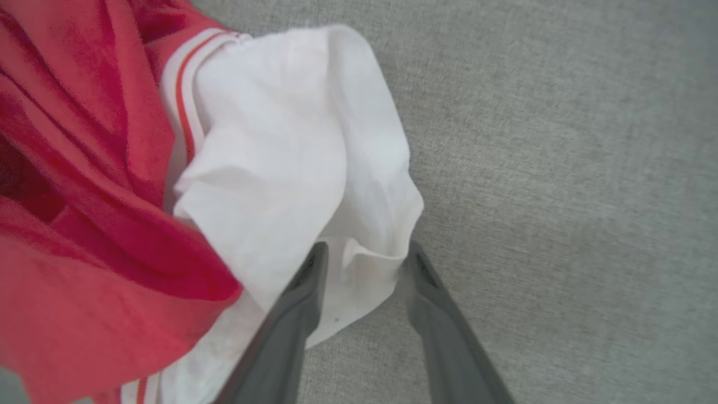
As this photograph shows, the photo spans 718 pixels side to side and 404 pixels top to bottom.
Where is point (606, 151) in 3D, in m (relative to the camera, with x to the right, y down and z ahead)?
(0.102, -0.020, 0.110)

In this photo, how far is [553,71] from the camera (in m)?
0.11

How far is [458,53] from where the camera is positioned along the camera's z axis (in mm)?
115

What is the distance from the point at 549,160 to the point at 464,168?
0.113 ft

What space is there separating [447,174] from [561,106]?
2.15 inches

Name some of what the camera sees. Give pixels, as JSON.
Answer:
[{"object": "white sleeve", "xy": [291, 157]}]

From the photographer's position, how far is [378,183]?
0.358ft

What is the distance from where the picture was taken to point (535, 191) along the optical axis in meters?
0.11

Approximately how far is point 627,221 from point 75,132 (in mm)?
223

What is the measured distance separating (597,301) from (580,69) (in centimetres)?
9.6

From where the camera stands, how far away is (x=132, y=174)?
0.362 feet

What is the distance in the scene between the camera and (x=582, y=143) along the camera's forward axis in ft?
0.36

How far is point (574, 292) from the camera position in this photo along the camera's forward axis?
0.364 ft

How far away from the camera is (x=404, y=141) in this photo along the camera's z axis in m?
0.11

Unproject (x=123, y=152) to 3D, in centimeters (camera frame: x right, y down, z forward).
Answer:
(-9.9, -2.0, 11.4)
